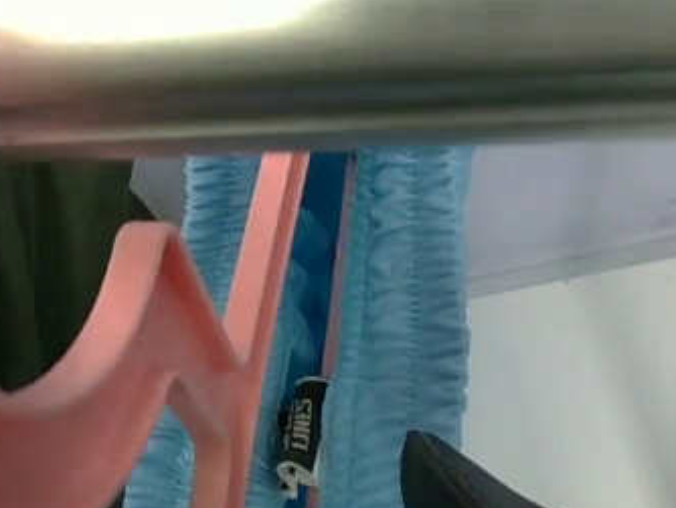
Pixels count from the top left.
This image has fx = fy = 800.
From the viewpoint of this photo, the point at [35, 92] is 2.7 inches away.
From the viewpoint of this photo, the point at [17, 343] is 11.2 inches away.
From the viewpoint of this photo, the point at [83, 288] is 13.2 inches away.
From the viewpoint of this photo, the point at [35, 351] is 11.6 inches away.
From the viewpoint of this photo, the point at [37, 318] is 12.0 inches away.
